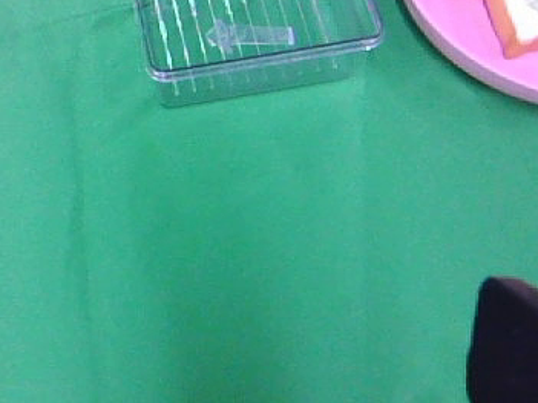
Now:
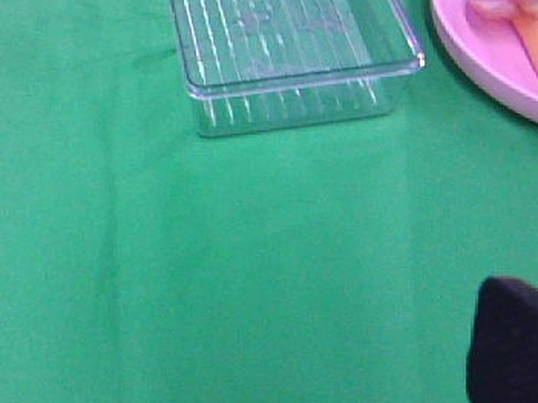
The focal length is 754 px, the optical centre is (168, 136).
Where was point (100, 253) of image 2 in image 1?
[69, 232]
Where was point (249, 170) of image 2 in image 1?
[211, 141]
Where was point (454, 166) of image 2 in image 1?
[409, 131]
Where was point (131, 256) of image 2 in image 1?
[99, 234]
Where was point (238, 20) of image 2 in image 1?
out of view
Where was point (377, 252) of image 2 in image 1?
[333, 222]
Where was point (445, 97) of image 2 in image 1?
[403, 57]
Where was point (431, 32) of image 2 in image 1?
out of view
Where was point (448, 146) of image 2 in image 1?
[404, 110]
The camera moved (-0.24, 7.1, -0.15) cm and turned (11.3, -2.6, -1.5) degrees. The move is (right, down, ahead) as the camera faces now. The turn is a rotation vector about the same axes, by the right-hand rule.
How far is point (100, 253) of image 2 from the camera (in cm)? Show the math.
In image 1: (69, 232)
Lens distortion: small
With the camera's turn undone = (69, 232) rotated by (-11.3, 2.6, 1.5) degrees = (95, 386)
Disparity in y = 386 − 253 = 133 px
Pixels from centre = 386 − 136 = 250 px
Depth = (focal length × move down − pixels from centre × move ahead) / disparity = (754 × 7.1 − 250 × (-0.15)) / 133 = (5353.4 − (-37.5)) / 133 = 5390.9 / 133 = 40.5 cm
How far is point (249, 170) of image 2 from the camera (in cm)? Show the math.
In image 1: (211, 141)
Lens distortion: small
With the camera's turn undone = (211, 141) rotated by (-11.3, 2.6, 1.5) degrees = (245, 294)
Disparity in y = 294 − 170 = 124 px
Pixels from centre = 294 − 136 = 158 px
Depth = (focal length × move down − pixels from centre × move ahead) / disparity = (754 × 7.1 − 158 × (-0.15)) / 124 = (5353.4 − (-23.7)) / 124 = 5377.1 / 124 = 43.4 cm
